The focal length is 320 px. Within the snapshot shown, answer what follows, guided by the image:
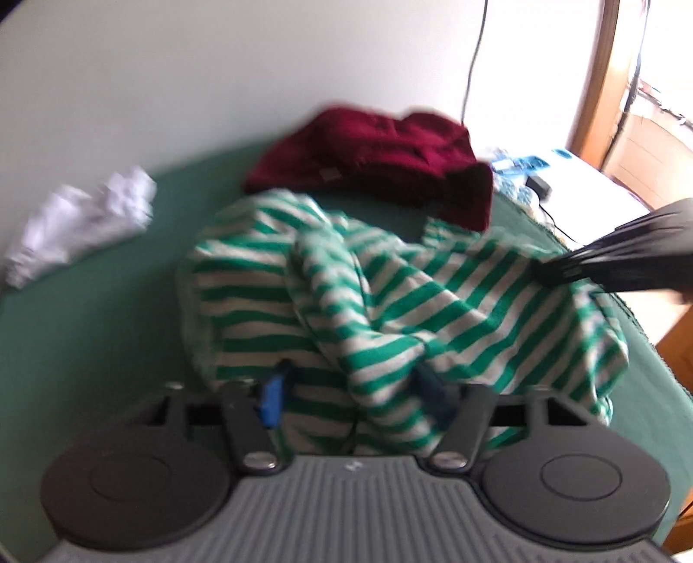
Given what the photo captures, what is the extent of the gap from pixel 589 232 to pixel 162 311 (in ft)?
2.59

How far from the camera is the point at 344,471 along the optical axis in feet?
0.19

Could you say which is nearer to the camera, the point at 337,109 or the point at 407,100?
the point at 337,109

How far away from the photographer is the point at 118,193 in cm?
33.7

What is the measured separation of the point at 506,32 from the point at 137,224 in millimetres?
894

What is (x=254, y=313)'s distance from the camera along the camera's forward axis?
0.17m

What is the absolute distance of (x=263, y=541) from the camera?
38 mm

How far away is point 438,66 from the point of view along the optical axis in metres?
0.58

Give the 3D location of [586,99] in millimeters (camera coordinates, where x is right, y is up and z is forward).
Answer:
(884, 718, 827)

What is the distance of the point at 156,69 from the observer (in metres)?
0.35

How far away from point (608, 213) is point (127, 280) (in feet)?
3.32

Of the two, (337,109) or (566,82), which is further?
(566,82)

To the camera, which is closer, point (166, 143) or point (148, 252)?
point (148, 252)

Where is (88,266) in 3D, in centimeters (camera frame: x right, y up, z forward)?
(-34.9, 2.7, 31.0)

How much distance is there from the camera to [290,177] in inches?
15.40

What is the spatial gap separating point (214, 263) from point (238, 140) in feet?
1.45

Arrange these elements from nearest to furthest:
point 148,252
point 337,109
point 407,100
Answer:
point 148,252, point 337,109, point 407,100

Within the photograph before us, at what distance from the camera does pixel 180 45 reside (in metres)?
0.34

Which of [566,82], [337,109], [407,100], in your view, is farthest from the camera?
[566,82]

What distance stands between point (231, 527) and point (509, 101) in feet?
3.26

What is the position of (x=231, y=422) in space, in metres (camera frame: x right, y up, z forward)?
(-0.032, -0.034, 0.072)

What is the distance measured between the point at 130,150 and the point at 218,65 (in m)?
0.21

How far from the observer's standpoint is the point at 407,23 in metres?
0.47
